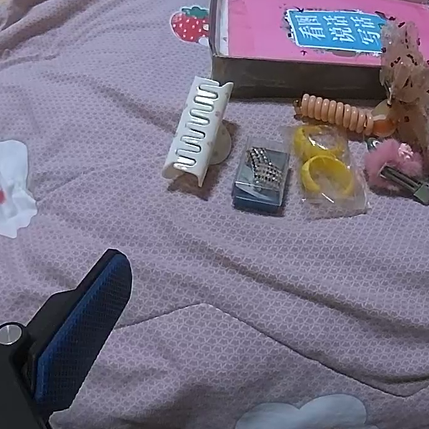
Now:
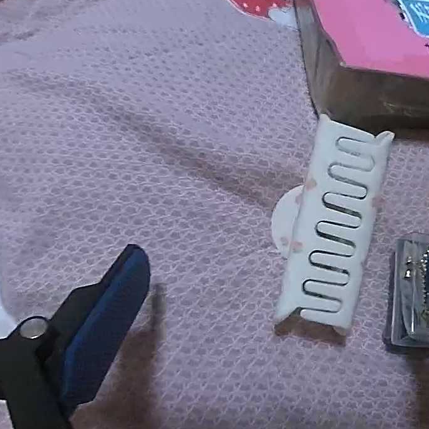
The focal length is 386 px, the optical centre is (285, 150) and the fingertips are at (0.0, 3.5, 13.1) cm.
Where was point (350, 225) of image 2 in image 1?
[203, 124]
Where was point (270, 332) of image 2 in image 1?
[165, 188]
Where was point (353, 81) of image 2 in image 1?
[222, 65]
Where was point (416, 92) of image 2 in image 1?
[271, 70]
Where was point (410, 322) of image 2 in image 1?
[245, 188]
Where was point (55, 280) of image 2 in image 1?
[59, 165]
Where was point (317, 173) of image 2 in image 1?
[188, 101]
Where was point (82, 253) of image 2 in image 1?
[76, 153]
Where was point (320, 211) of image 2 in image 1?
[188, 117]
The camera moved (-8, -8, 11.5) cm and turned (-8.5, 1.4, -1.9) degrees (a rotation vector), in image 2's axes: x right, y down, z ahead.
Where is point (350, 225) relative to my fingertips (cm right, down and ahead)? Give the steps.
Same point in image 1: (203, 124)
Lens distortion: small
Corrected for the turn = (203, 124) rotated by (8.5, -1.4, 1.9) degrees = (193, 62)
Disparity in y = 62 - 225 = -163 px
Pixels from centre = 62 - 150 = -88 px
Depth = (focal length * move down - pixels from centre * move ahead) / disparity = (386 * (-8) - (-88) * 11.5) / (-163) = (-3088 - (-1012)) / (-163) = -2076 / (-163) = 12.7 cm
Right of the camera = (x - centre x) * depth / focal length = (350 - 285) * 12.7 / 386 = 2.1 cm
Down from the camera = (y - centre y) * depth / focal length = (225 - 150) * 12.7 / 386 = 2.5 cm
Offset = (right, down, depth) - fingertips = (2.1, 2.5, 12.7) - (0.0, 3.5, 13.1) = (2.1, -1.0, -0.4) cm
Between the fingers? maybe
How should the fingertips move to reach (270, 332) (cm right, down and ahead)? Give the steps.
Same point in image 1: (165, 188)
Lens distortion: significant, but it mostly cancels in the depth
Corrected for the turn = (165, 188) rotated by (8.5, -1.4, 1.9) degrees = (155, 127)
Disparity in y = 127 - 332 = -205 px
Pixels from centre = 127 - 150 = -23 px
Depth = (focal length * move down - pixels from centre * move ahead) / disparity = (386 * (-8) - (-23) * 11.5) / (-205) = (-3088 - (-264.5)) / (-205) = -2823.5 / (-205) = 13.8 cm
Right of the camera: about -0.6 cm
Down from the camera: about 7.1 cm
Offset = (right, down, depth) - fingertips = (-0.6, 7.1, 13.8) - (0.0, 3.5, 13.1) = (-0.6, 3.6, 0.7) cm
Between the fingers? no
